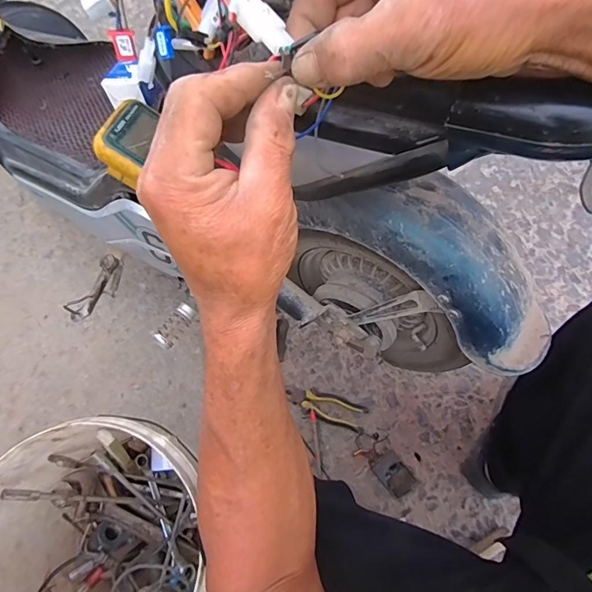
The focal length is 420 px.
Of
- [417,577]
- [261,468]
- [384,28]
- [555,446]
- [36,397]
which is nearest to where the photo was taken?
[384,28]

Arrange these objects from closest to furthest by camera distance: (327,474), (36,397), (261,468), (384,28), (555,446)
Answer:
(384,28)
(261,468)
(555,446)
(327,474)
(36,397)

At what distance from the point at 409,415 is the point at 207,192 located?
80.8cm

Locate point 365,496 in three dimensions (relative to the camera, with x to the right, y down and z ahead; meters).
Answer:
(0.137, 0.398, 0.833)

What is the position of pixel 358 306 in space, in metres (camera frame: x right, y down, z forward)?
(0.080, 0.014, 0.540)

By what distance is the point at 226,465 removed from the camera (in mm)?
271

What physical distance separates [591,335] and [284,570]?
41.6 cm

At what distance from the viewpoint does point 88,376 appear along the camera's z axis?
3.103ft

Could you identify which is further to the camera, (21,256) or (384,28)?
(21,256)

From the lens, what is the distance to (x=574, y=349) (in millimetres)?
494

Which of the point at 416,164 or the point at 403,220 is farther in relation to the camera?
the point at 403,220

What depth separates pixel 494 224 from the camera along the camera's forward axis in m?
0.440

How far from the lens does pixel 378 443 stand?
86.6cm

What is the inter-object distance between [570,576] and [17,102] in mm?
993

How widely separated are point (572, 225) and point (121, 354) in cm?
111.0

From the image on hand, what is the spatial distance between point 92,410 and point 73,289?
315 mm

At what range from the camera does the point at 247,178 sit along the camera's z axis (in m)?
0.198

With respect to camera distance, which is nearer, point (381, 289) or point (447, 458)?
point (381, 289)

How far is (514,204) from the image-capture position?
3.385 feet

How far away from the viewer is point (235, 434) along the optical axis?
0.256 meters

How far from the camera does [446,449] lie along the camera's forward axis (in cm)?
86.7

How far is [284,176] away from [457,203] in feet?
0.943

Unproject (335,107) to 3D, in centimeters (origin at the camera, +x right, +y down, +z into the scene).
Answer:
(2.8, -13.5, 30.1)
